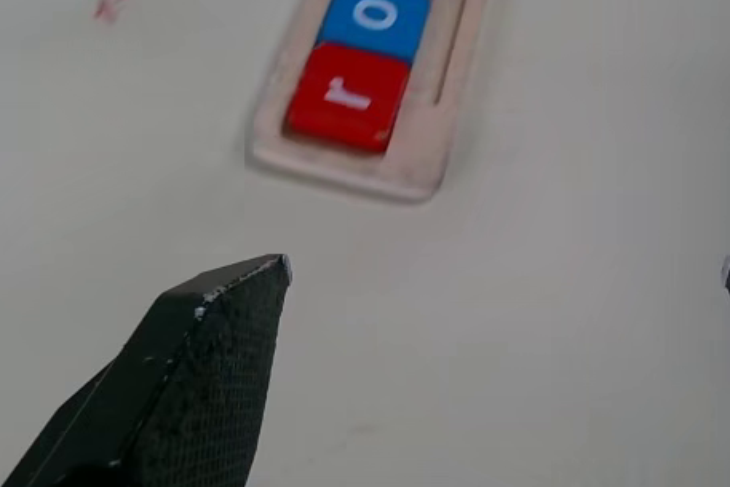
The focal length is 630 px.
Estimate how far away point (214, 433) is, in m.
0.072
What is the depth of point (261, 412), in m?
0.088
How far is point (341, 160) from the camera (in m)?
0.187
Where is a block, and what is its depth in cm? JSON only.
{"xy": [344, 104], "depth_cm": 19.1}
